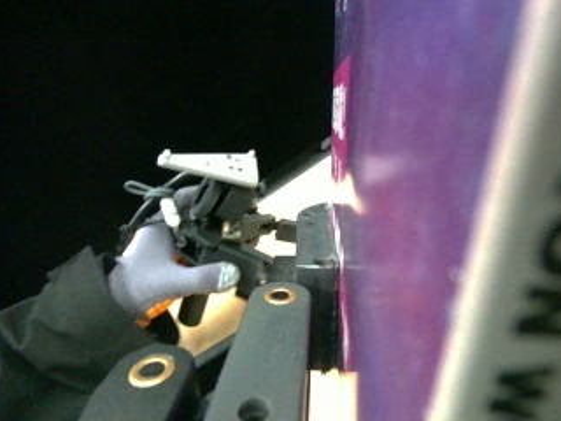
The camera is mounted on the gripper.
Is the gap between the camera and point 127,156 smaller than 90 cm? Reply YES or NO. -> NO.
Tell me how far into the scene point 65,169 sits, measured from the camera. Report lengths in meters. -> 1.143
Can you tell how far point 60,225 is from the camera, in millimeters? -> 1176
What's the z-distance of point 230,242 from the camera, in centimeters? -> 33.5
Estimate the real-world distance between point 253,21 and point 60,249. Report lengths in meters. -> 0.982
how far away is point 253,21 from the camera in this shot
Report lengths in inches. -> 53.5
